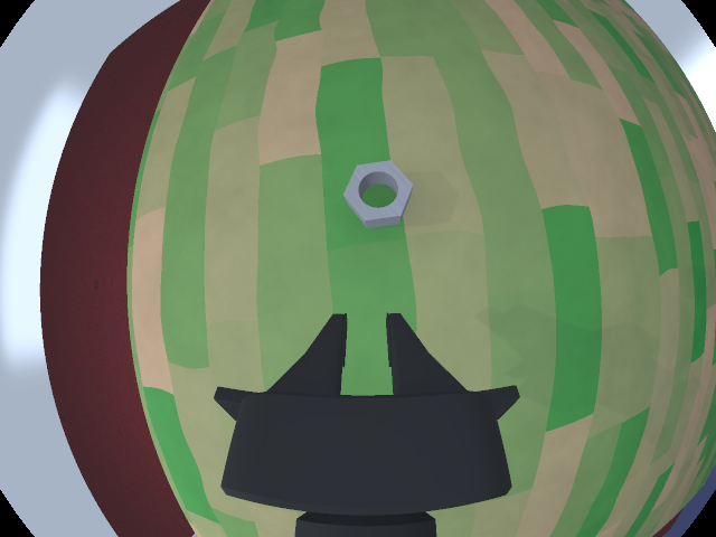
Sideways adjustment for point column 175, row 113 (cm)? Number only. Positive means left.
22.6
Is point column 417, row 308 further left than the gripper is? Answer yes or no.
No
How far do the arm's fingertips sit from the nut located at column 373, row 178 (cm)? Number only.
9.6
